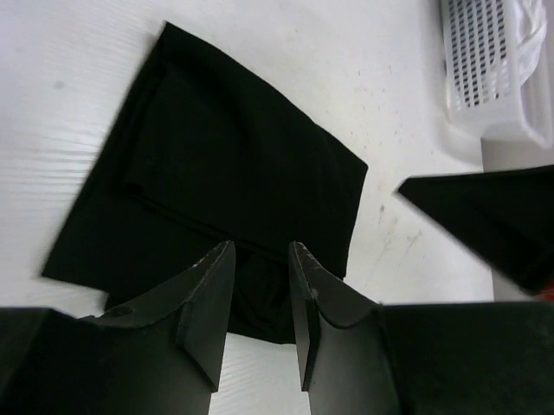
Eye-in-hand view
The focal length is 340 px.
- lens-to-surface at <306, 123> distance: 27.4 centimeters
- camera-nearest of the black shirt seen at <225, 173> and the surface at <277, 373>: the black shirt seen at <225, 173>
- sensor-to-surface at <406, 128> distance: 45.4 centimeters
